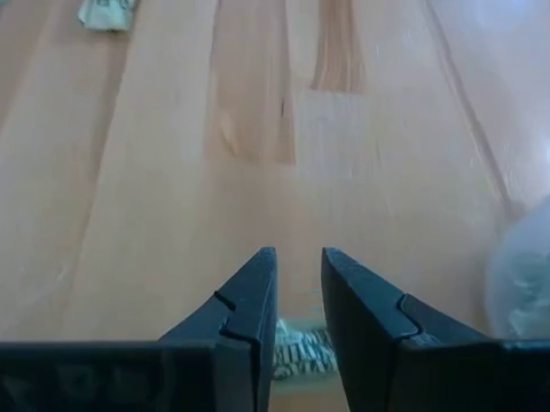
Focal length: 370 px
Prompt: What distance separates the green-and-white packet at x=300, y=346 from point x=549, y=267, in meters?
Response: 0.081

Prompt: What distance separates point x=288, y=301 from point x=174, y=246, in meters?
Response: 0.049

Prompt: What distance separates point x=387, y=347 from point x=539, y=134, in meters?
Response: 0.198

Prompt: What distance separates point x=91, y=157 from point x=164, y=278, in meters?
Response: 0.066

